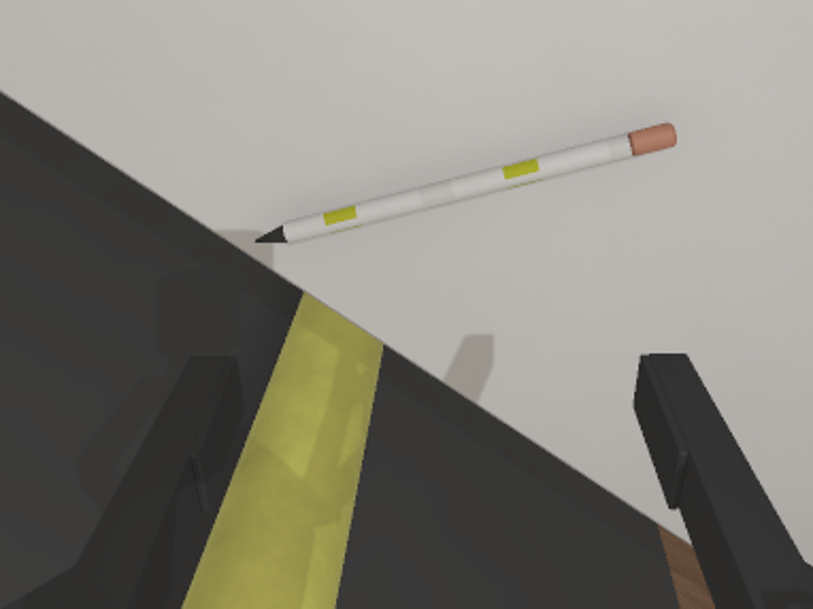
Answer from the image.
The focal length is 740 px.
Which way is the pen at <475, 184>, left or right of the gripper jaws? Answer: Right
Which way is the surface at <322, 199>, left or right of the gripper jaws? Answer: Left
Tell me how much farther the gripper must advance to line up with the pen at <475, 184>. Answer: Approx. 8.9 centimetres
